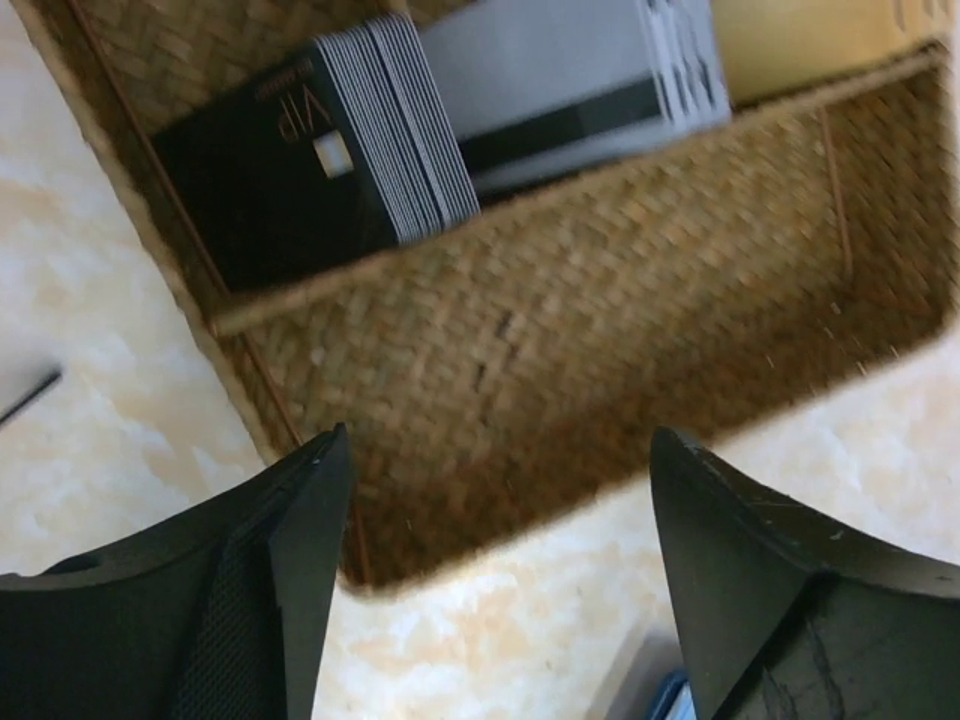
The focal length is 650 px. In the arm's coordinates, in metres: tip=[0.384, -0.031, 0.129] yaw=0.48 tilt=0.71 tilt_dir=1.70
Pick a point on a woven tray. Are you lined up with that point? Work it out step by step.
Woven tray: at (720, 273)
Going straight down, the gripper lands at: (419, 352)
Error right in the image ~ 0.131 m
Error up in the image ~ 0.028 m
Image right, in the arm's axes = (cos(yaw), sin(yaw)) = (cos(0.48), sin(0.48)) = (0.887, 0.462)
Image up, in the arm's axes = (-sin(yaw), cos(yaw)) = (-0.462, 0.887)
Move = error right * image right + error up * image up = 0.131 * (0.887, 0.462) + 0.028 * (-0.462, 0.887) = (0.103, 0.085) m
Target = tip + move = (0.384, -0.031) + (0.103, 0.085) = (0.487, 0.054) m
Distance to move = sqrt(0.103**2 + 0.085**2) = 0.134 m
Lined up (within 0.02 m)? 0.134 >= 0.02, so no
